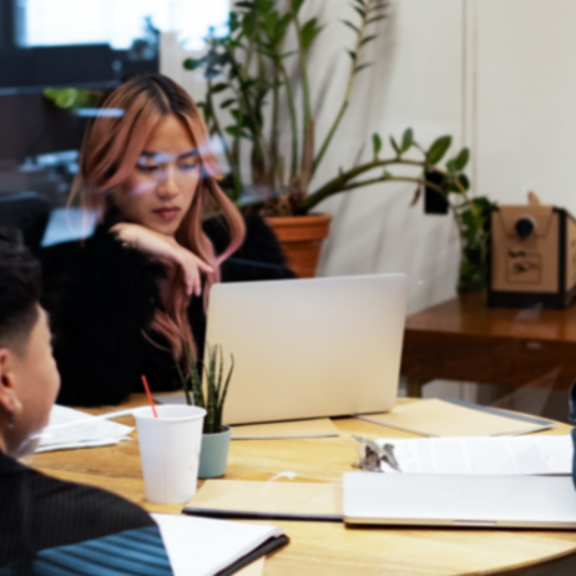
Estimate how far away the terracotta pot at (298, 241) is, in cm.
236.3
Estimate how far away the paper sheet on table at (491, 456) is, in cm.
128.7
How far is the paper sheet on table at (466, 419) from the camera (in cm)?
152.0
